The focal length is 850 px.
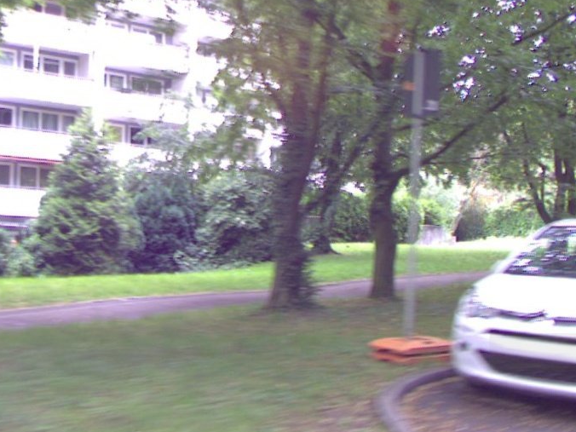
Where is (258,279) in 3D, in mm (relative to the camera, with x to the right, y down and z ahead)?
(-749, 1488, 20875)

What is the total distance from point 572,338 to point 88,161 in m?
21.7

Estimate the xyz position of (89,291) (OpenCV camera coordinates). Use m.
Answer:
(-3.86, 1.44, 16.26)

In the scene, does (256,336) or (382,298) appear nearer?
(256,336)

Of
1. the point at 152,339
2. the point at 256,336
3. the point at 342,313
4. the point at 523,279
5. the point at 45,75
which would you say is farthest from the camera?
the point at 45,75

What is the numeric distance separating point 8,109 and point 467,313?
112ft

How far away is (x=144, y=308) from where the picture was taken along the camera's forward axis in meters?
14.6

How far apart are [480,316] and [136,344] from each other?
134 inches

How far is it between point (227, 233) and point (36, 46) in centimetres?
1349

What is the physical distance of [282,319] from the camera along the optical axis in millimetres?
11905

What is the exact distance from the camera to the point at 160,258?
31100 mm

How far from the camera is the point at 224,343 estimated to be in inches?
354

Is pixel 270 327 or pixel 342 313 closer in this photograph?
pixel 270 327

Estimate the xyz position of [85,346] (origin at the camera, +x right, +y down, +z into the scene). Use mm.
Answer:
(-2045, 1290, 8466)

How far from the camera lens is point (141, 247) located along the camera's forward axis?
30.1 meters

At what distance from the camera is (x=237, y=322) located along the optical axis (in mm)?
11769

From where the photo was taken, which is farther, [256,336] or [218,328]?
[218,328]

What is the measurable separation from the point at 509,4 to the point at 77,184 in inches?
561

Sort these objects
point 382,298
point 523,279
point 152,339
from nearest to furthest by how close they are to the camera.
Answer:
1. point 523,279
2. point 152,339
3. point 382,298

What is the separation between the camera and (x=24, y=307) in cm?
1417

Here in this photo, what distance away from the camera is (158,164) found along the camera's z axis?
35.3m

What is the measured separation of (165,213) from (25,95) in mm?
10800

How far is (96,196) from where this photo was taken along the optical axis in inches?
1090
